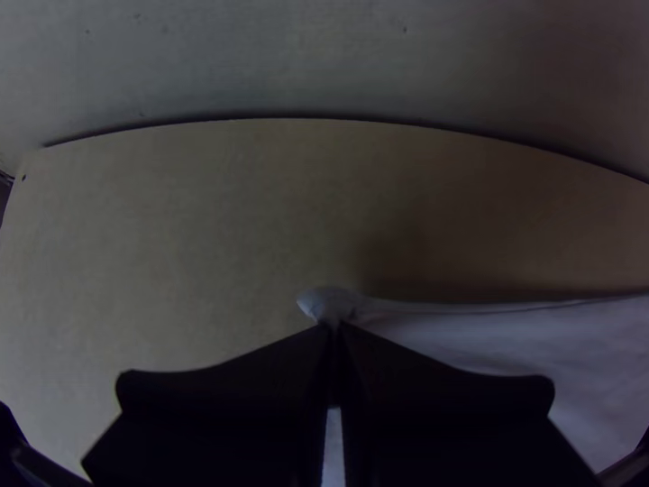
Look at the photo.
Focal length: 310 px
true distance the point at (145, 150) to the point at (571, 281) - 26.4 cm
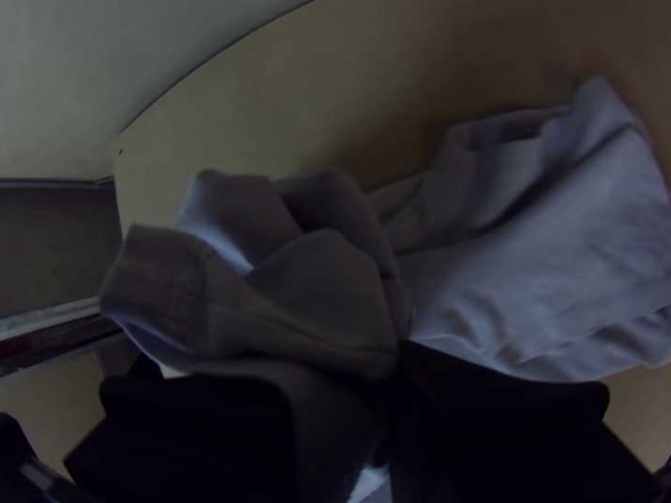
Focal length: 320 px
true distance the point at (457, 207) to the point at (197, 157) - 25.0 cm
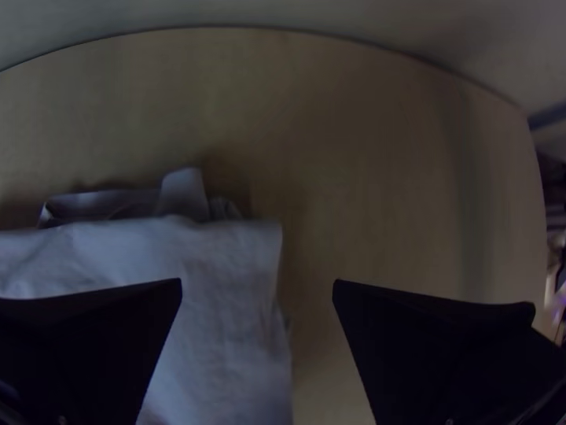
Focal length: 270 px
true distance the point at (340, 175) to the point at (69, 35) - 34.8 cm
